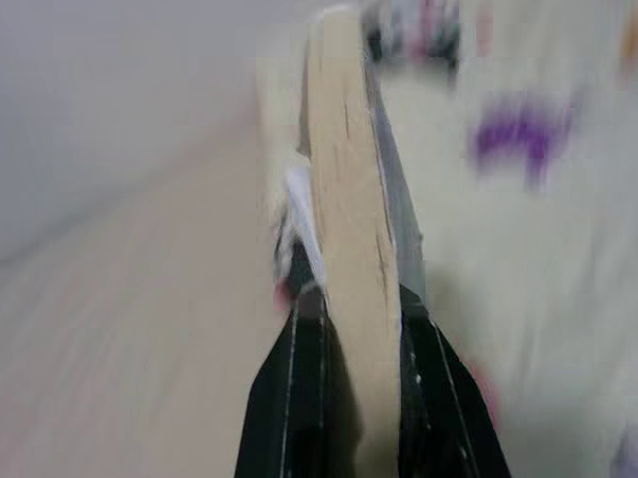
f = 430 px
The camera is separated from the surface at (478, 337) by 32.3 cm.
The vector from the surface at (614, 39) to the surface at (350, 418) has a length of 54.7 cm.
Between the surface at (614, 39) and the surface at (140, 255), the one that lies farther from the camera is the surface at (140, 255).
Seen from the camera, the surface at (137, 237) lies at a depth of 84.3 cm.
